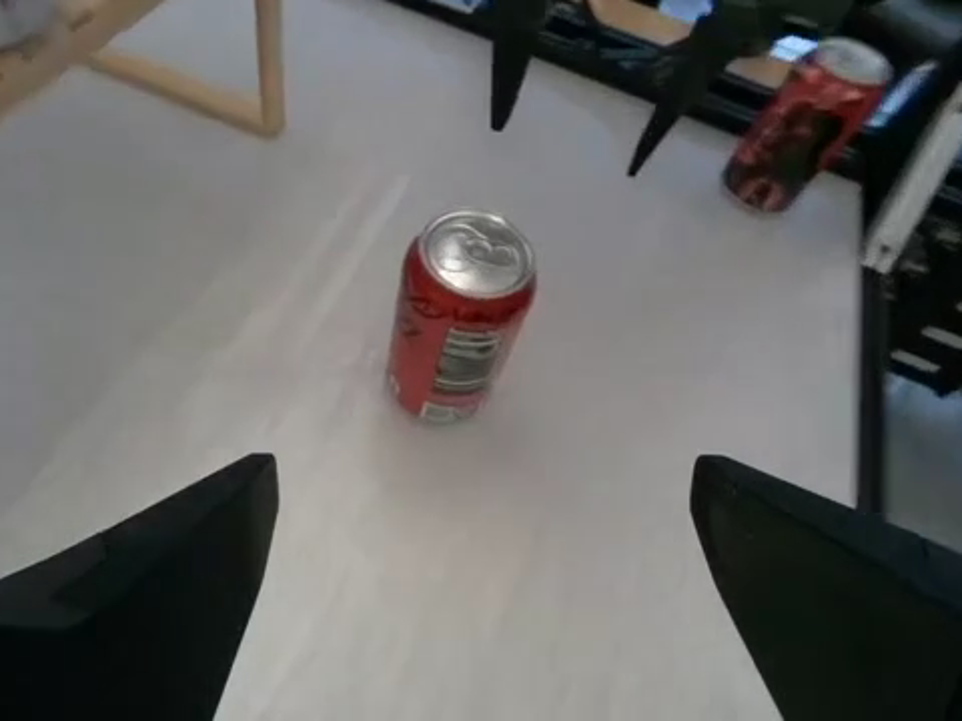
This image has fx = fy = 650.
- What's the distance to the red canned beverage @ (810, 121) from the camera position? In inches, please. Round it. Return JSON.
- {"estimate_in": 18}
